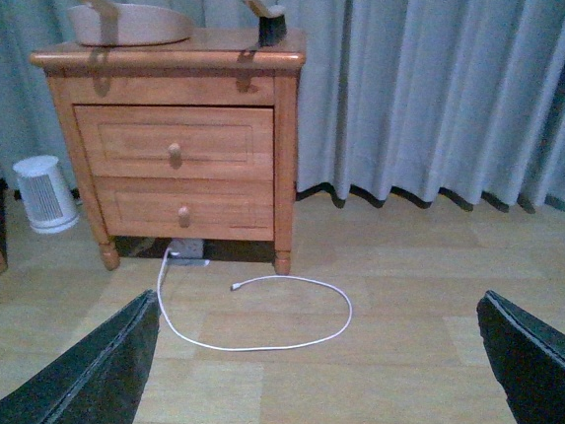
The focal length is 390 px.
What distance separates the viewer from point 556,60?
887mm

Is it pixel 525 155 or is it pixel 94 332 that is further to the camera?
pixel 525 155

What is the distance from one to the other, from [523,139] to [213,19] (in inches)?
31.67

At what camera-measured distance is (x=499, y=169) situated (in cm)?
101.7

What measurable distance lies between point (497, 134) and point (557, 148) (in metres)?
0.156

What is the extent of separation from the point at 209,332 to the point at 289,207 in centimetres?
30.7

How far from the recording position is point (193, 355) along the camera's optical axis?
75.2cm

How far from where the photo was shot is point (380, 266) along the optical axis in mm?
1002

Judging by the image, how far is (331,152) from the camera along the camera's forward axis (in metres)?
1.075

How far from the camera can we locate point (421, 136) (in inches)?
39.66

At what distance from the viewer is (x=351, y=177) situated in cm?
112.8

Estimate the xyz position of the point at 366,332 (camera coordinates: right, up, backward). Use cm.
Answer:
(17.5, -25.2, -81.2)

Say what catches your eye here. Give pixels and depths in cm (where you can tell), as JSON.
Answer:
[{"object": "power strip", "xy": [186, 248], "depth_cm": 101.0}, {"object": "white cable", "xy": [350, 308]}]

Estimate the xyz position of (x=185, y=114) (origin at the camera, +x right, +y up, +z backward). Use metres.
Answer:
(-0.183, 0.184, -0.747)

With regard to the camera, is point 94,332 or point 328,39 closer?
point 94,332

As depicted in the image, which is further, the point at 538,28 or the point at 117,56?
the point at 538,28

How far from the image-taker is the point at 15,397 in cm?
6.6

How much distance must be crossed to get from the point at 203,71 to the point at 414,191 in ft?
2.144
